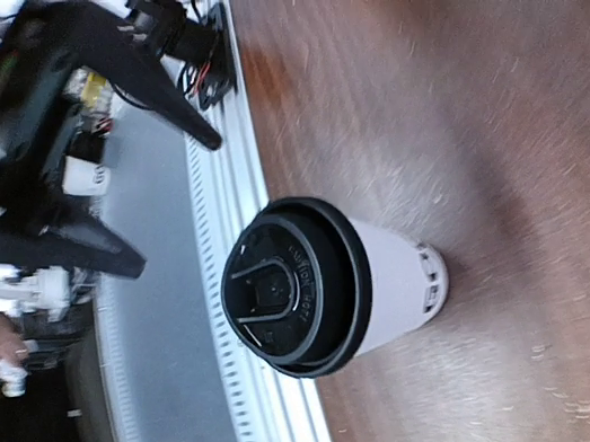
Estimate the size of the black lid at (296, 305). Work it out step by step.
Real span ≈ 8.2 cm
Edge pixels: (296, 199), (296, 376)
Apparent span = 376 - 199 = 177 px
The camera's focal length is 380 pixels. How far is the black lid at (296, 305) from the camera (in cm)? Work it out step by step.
Depth = focal length * real span / apparent span = 380 * 8.2 / 177 = 17.6 cm
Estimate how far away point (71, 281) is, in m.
0.79
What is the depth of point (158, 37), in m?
0.37
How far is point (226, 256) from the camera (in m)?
0.40
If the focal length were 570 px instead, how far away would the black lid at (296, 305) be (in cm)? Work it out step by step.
Depth = focal length * real span / apparent span = 570 * 8.2 / 177 = 26.4 cm
